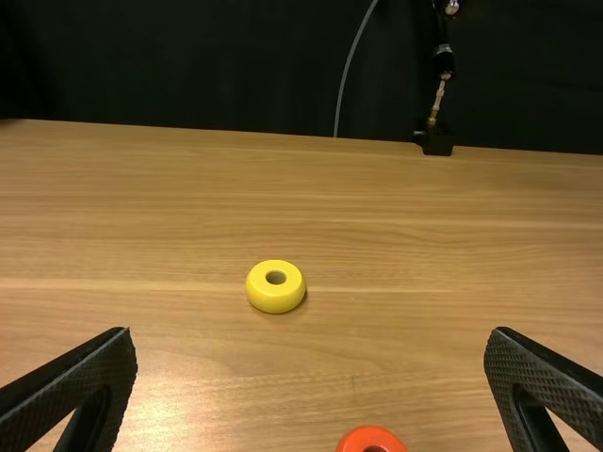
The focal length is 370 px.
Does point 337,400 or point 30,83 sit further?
point 30,83

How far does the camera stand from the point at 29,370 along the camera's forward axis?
0.763ft

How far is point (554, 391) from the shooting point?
0.061m

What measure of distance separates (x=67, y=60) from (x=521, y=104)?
2.656 ft

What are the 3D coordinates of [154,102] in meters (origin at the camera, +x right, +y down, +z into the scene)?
(-0.259, -0.211, 0.634)

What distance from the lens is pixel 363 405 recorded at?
23.4cm

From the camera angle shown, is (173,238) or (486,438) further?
(173,238)

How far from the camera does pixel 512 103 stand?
0.696 metres

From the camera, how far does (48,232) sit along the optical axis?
0.347 metres

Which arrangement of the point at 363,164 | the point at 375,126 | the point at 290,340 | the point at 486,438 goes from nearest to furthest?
the point at 486,438 → the point at 290,340 → the point at 363,164 → the point at 375,126

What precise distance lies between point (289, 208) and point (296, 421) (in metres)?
0.242

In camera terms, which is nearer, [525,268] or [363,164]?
[525,268]

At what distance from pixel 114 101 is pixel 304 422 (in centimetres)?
61.9

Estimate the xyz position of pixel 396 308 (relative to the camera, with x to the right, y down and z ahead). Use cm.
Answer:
(7.6, 7.0, 30.7)

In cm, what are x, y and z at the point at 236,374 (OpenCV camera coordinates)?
(-4.5, 10.0, 24.4)

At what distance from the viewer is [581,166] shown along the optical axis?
61.2cm

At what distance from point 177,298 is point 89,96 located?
507mm

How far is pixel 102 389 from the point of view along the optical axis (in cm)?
6.8

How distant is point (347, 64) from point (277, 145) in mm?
194

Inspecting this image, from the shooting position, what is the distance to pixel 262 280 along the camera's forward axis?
0.961 feet

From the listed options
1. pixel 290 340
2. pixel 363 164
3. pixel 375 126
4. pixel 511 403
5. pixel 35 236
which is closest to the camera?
pixel 511 403

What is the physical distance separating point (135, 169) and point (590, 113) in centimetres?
82.4

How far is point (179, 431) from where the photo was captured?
8.28 inches
